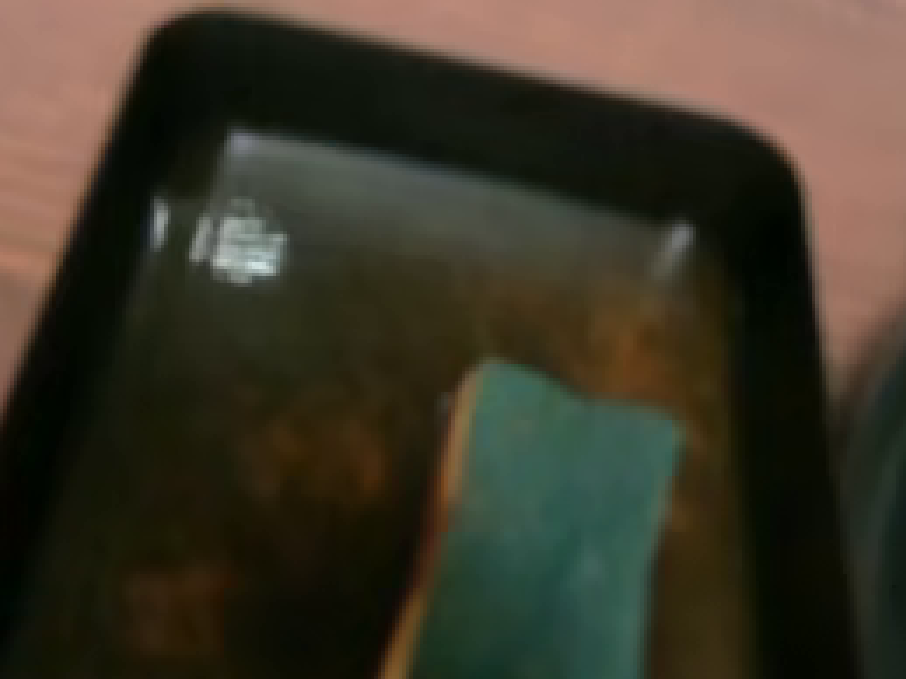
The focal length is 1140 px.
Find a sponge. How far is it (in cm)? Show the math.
Position in the image: (512, 656)
Edges: (425, 551), (644, 612)
Size in pixels = √((644 - 425)² + (612 - 551)²) = 227 px
Physical size ≈ 4.9 cm
Depth = focal length · physical size / size in pixels = 1140 · 4.9 / 227 = 24.6 cm
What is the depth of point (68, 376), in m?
0.27
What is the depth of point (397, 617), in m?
0.26
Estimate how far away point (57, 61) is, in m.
0.35
